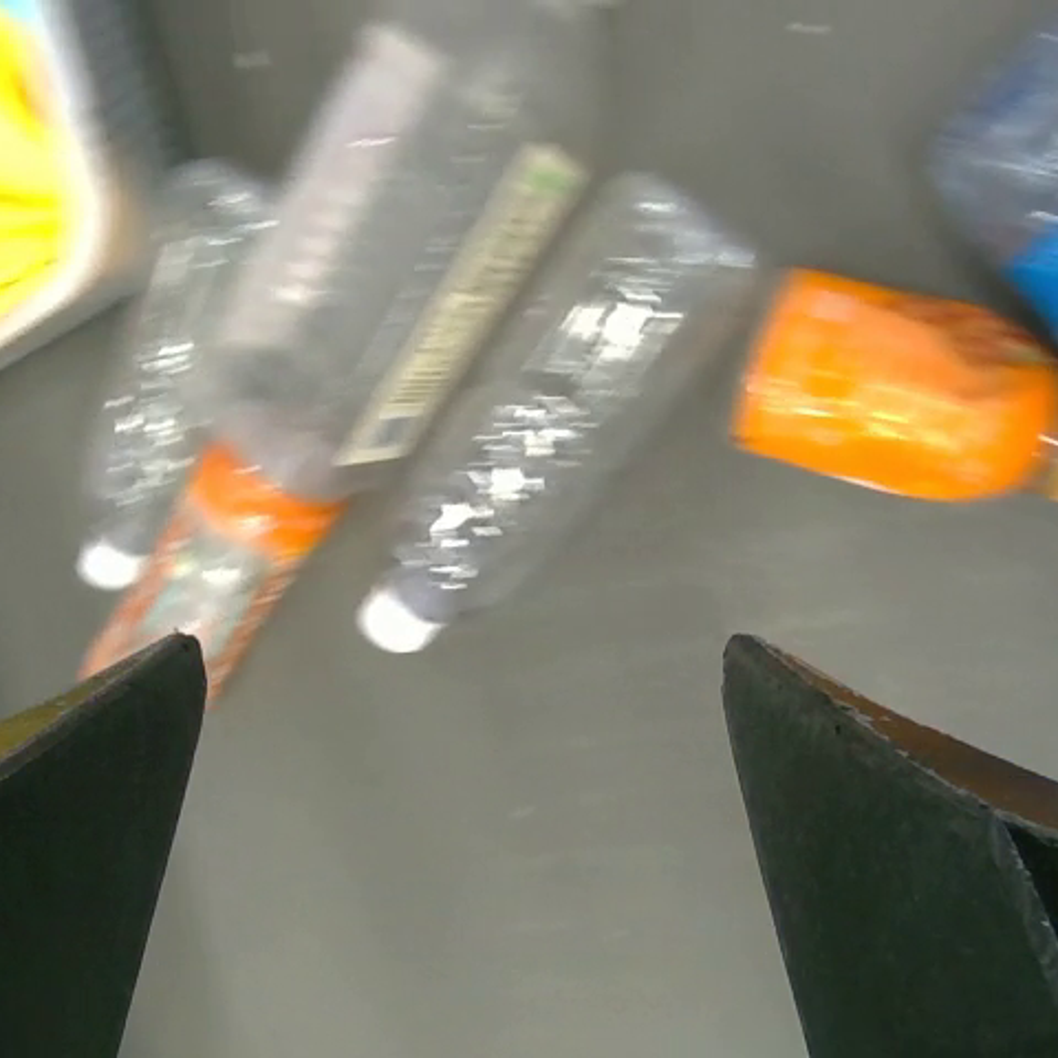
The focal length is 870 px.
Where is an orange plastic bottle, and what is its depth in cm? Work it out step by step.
Position in the image: (878, 386)
Opposite edges: (928, 500), (969, 305)
Size in pixels = sqrt((969 - 928)^2 + (500 - 305)^2) = 199 px
True size: about 6.4 cm
Depth = focal length * true size / size in pixels = 870 * 6.4 / 199 = 28.0 cm
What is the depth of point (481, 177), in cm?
29.9
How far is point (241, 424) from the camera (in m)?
0.34
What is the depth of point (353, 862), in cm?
44.8
